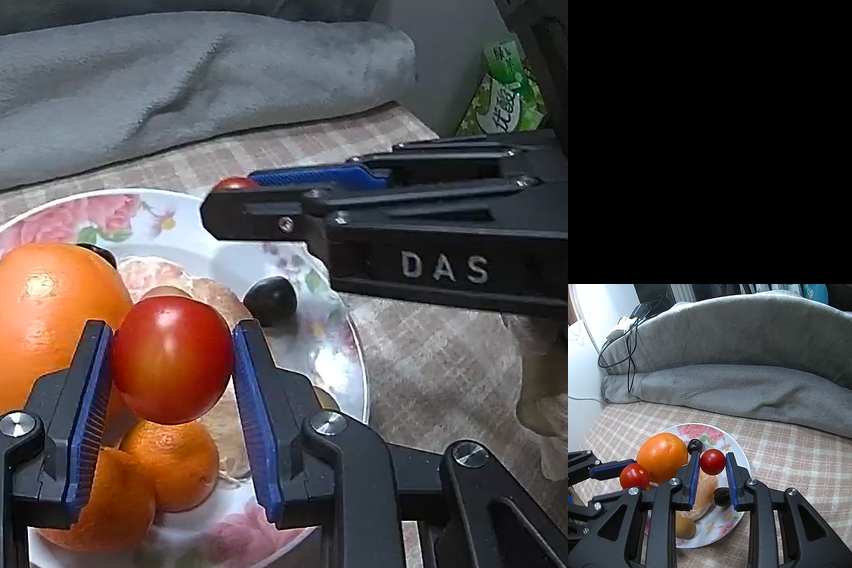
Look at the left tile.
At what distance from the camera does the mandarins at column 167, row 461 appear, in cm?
14.6 cm
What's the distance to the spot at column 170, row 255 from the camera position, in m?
0.224 m
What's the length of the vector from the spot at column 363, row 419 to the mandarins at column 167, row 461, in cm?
7.9 cm
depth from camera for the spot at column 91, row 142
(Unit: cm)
25.4 cm
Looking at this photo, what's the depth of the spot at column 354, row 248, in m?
0.103 m
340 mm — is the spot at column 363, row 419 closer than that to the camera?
Yes
